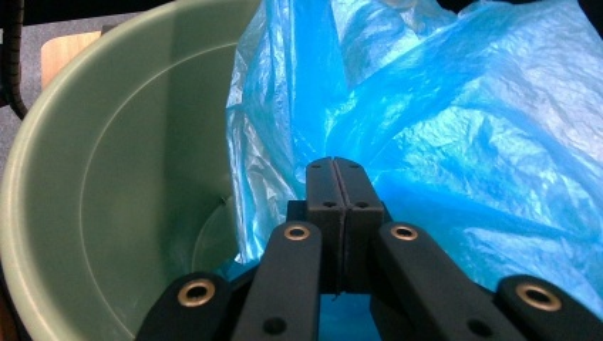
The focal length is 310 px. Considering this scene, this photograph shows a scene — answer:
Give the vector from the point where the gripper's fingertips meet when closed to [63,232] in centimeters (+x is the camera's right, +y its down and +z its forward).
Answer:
(-9.7, 1.7, 0.2)

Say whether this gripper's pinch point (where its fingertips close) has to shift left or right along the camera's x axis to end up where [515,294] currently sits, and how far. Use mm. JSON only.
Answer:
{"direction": "right", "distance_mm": 29}

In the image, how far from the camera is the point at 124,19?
3.792 ft

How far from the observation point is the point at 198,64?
19.3cm

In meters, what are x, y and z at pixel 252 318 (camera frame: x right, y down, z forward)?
(-0.008, 0.023, 0.048)

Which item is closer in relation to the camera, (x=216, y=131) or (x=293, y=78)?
(x=293, y=78)

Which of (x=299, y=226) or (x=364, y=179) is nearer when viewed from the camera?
(x=299, y=226)

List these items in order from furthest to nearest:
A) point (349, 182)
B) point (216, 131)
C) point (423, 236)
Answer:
1. point (216, 131)
2. point (349, 182)
3. point (423, 236)

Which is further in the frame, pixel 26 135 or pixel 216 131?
pixel 216 131

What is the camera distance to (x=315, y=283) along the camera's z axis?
5.6 centimetres

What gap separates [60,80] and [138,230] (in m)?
0.088

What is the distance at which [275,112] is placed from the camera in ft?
0.431

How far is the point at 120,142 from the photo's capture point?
0.539 feet

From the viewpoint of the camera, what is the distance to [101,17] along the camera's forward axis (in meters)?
1.159

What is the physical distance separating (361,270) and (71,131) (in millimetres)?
133

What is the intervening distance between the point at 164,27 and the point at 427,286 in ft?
0.582

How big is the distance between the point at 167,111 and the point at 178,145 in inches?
1.06

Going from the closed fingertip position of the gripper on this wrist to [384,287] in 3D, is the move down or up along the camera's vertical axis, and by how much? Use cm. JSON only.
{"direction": "down", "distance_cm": 2.0}

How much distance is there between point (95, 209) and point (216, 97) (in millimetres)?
105

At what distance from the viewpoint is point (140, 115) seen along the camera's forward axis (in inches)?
6.87

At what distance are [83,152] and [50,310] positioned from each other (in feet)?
0.250

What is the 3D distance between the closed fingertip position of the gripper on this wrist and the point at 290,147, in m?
0.026

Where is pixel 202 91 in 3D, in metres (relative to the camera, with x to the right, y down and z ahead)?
(-0.065, -0.052, 0.204)

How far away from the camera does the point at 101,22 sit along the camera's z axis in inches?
44.99

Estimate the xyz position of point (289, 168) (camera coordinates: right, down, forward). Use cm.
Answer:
(-0.5, -0.1, 12.7)

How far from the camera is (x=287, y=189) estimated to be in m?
0.123

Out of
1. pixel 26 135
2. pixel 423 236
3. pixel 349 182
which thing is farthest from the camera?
pixel 26 135
